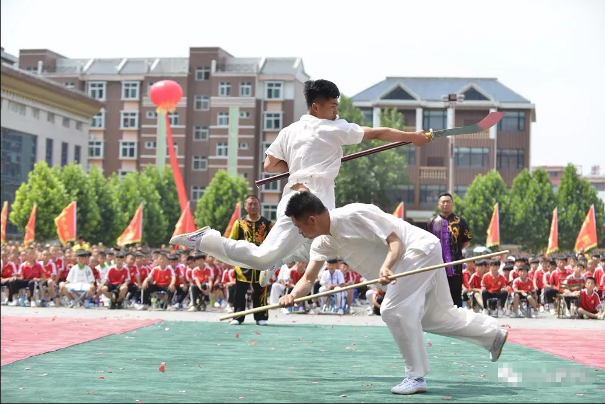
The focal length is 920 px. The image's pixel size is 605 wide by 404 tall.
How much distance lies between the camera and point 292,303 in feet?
20.9

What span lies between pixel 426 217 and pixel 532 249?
11148 millimetres

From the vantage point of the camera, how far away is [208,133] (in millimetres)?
71625

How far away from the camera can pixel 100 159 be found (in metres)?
73.8

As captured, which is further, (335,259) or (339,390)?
(335,259)

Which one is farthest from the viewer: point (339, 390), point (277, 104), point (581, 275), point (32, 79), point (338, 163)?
point (277, 104)

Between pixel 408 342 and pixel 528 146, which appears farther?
pixel 528 146

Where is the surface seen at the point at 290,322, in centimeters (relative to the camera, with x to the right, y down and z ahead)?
(-19, 194, 1480)

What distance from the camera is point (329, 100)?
739cm

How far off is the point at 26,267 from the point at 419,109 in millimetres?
52200

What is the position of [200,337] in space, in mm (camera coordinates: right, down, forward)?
(-1240, 1657, 11242)

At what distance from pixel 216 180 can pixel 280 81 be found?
1062 centimetres

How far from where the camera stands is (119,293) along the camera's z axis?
19.3 metres

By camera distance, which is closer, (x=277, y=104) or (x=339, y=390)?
(x=339, y=390)

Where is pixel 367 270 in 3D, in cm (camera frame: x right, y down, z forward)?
(46, 48, 653)

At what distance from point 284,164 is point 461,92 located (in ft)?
206

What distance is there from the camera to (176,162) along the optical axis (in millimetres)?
41656

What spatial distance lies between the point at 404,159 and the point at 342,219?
62.8 m

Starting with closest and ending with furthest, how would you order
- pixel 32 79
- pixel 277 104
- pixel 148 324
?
pixel 148 324 → pixel 32 79 → pixel 277 104

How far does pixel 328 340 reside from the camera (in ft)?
35.9

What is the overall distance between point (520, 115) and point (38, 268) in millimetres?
55776

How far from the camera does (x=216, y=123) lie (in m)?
70.8

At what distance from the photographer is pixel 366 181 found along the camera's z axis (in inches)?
2448
